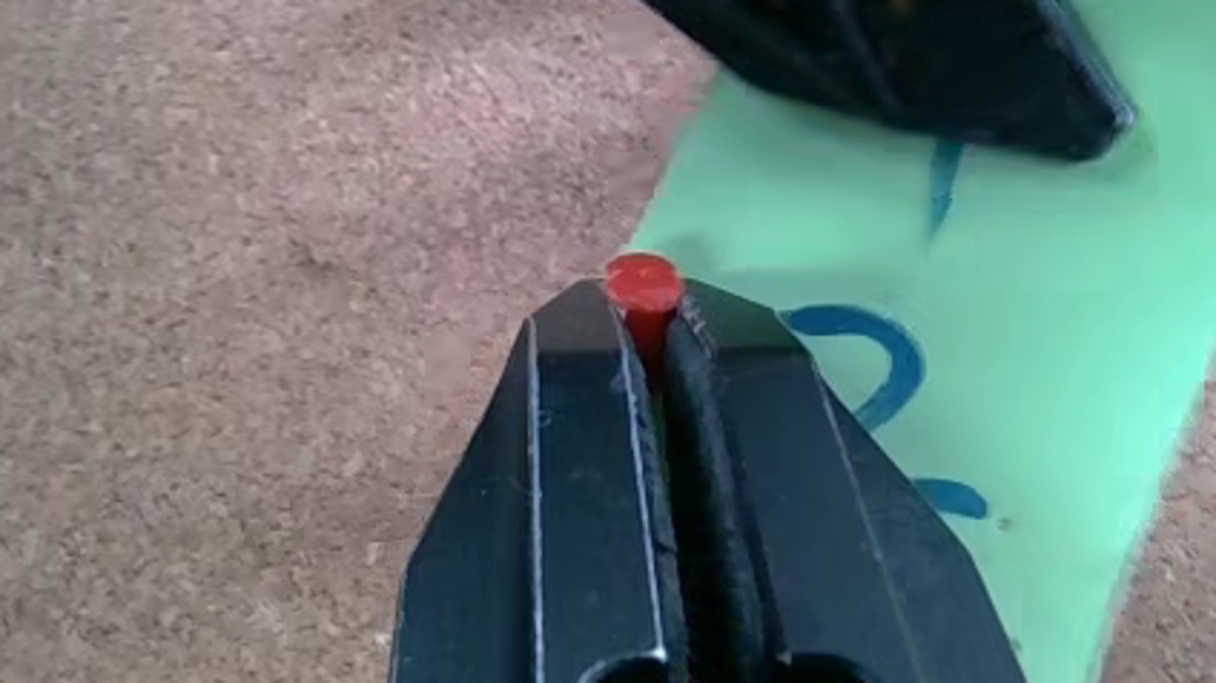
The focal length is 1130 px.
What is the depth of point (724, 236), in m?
0.11
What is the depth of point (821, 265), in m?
0.11
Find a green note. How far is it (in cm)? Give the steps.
Location: (1031, 308)
Edges: (686, 131), (1211, 355)
Apparent size = √((1211 - 686)² + (355 - 131)²) = 571 px
Physical size ≈ 4.9 cm
Depth = focal length · physical size / apparent size = 1130 · 4.9 / 571 = 9.7 cm
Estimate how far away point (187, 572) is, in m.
0.16
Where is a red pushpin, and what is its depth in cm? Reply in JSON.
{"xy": [640, 285], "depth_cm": 9.6}
